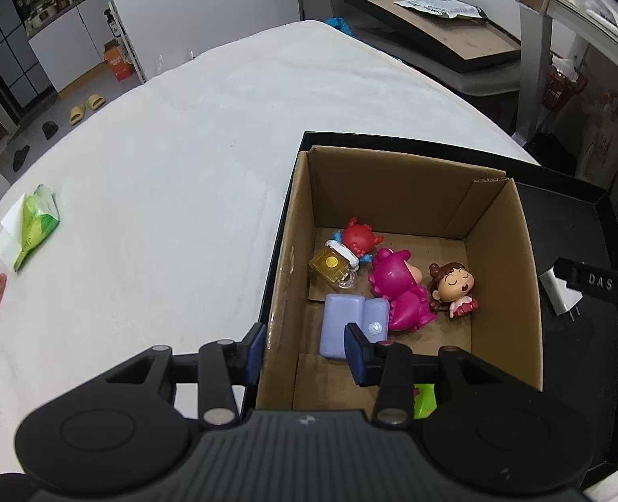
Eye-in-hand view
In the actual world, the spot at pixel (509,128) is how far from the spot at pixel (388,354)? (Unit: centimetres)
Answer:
75 centimetres
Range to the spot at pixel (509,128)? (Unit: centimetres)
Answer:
57 centimetres
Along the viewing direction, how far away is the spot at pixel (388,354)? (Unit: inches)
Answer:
4 inches
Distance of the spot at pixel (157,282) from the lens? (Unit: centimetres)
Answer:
25 centimetres
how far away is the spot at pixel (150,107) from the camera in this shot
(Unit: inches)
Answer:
16 inches
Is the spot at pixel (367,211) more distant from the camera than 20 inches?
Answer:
No
